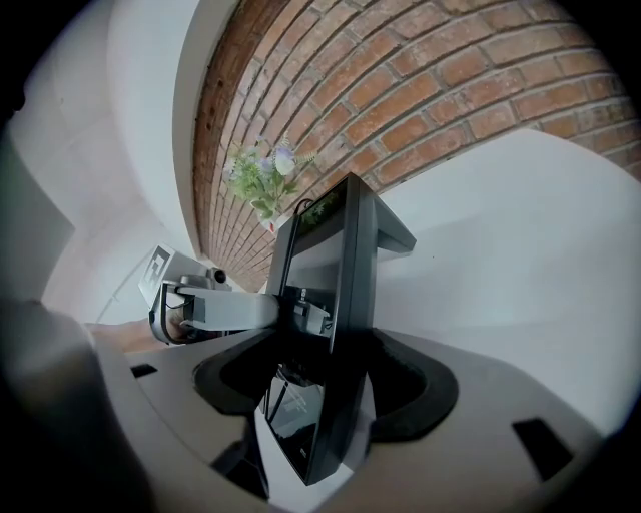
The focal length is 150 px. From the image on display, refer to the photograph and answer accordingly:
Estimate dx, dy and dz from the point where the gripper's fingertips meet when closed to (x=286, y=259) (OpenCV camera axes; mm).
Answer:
(-20, -50, 9)

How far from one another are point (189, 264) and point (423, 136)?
457mm

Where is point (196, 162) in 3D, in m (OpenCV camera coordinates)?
(-0.686, -0.508, 0.612)

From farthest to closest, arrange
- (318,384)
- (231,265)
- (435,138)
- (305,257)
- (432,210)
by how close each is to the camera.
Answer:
(231,265)
(435,138)
(432,210)
(305,257)
(318,384)

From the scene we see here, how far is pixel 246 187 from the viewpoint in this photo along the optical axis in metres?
0.300

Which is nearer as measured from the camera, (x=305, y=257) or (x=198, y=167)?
(x=305, y=257)

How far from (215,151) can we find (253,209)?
325 mm

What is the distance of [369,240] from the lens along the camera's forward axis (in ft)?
0.301

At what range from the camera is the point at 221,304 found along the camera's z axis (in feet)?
0.297

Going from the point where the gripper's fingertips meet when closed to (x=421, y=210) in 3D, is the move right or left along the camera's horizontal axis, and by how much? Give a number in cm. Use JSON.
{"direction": "right", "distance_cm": 16.9}

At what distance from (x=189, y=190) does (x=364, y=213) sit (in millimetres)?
1159

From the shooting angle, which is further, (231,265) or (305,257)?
(231,265)

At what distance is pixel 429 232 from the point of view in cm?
17.8

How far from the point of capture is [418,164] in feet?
0.916

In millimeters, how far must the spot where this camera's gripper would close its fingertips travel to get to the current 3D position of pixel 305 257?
52

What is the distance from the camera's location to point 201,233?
144.2 cm

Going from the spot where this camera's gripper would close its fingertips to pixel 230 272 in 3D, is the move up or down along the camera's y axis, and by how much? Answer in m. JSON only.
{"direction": "down", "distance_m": 0.191}

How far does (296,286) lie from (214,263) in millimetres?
2702

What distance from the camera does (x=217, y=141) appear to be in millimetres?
464

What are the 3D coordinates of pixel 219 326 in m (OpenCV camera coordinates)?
(-0.073, 0.051, 0.090)

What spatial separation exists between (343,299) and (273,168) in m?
0.322

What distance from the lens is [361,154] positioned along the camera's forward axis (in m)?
0.325

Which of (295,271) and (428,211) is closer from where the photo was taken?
(295,271)

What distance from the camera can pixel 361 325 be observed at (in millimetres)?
78

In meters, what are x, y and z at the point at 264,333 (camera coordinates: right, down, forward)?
(-0.033, 0.046, 0.080)

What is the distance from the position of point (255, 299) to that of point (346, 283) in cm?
5.9

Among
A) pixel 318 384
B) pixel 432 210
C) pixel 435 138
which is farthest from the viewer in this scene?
pixel 435 138
